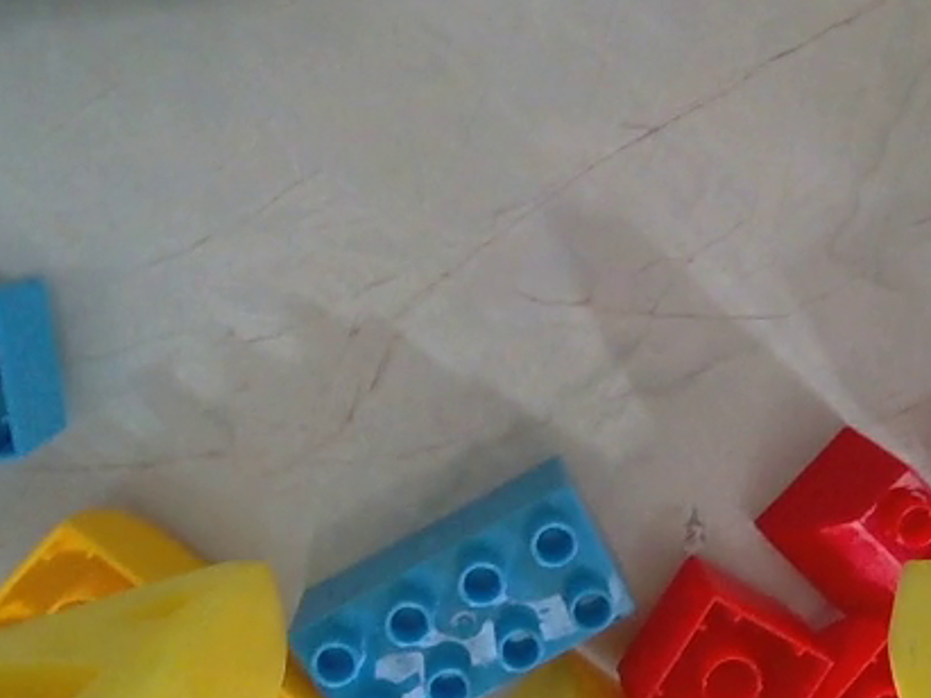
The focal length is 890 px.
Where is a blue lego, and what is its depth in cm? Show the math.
Position in the image: (510, 581)
Edge pixels: (318, 685), (598, 533)
Span in the image = √((598 - 318)² + (685 - 533)²) = 319 px
Real span ≈ 6.1 cm
Distance = focal length × real span / span in the image = 890 × 6.1 / 319 = 17.0 cm
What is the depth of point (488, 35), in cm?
18.4
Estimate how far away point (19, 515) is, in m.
0.183
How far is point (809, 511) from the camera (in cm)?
19.0
